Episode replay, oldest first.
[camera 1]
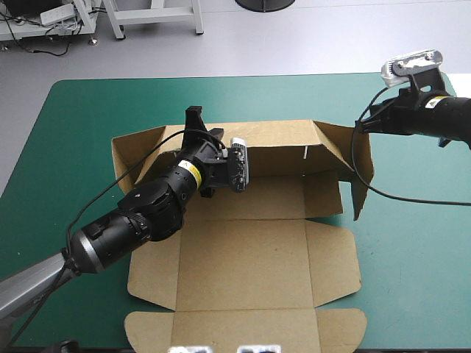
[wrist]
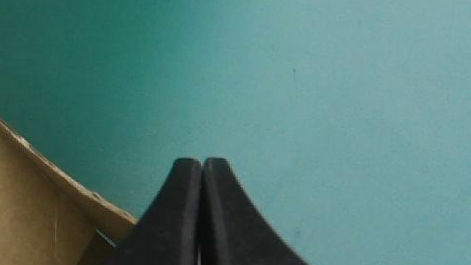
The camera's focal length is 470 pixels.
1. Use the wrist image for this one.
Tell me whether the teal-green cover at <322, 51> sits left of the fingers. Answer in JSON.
{"result": false}
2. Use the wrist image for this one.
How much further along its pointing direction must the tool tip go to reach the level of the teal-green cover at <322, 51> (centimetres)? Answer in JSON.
{"result_cm": 34.3}
